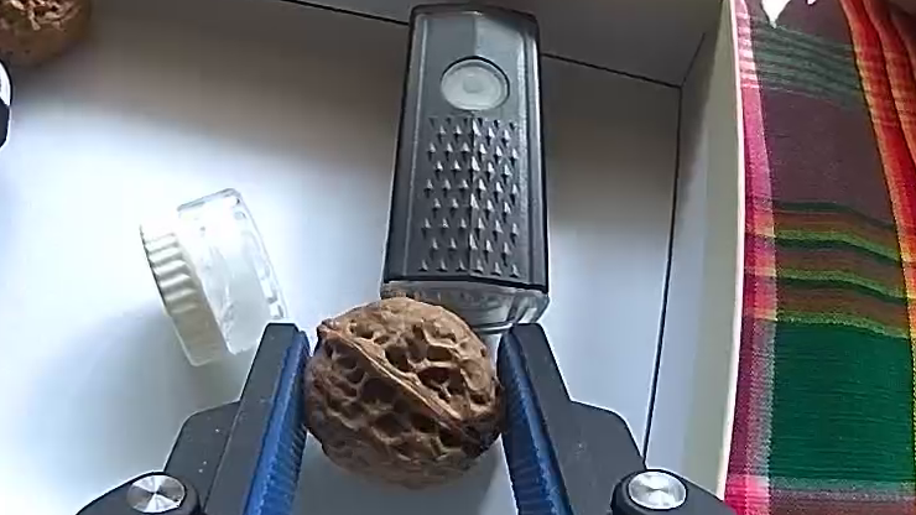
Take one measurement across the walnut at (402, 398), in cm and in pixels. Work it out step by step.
Real size ≈ 2.6 cm
Opposite edges: (380, 479), (429, 305)
Size in the image = √((429 - 380)² + (479 - 305)²) = 181 px
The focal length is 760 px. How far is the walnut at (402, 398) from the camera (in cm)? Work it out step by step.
Depth = focal length × real size / size in the image = 760 × 2.6 / 181 = 10.9 cm
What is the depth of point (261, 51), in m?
0.18
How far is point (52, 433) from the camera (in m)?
0.12
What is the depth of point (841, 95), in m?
0.18
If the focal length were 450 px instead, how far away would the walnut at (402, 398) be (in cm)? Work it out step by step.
Depth = focal length × real size / size in the image = 450 × 2.6 / 181 = 6.5 cm
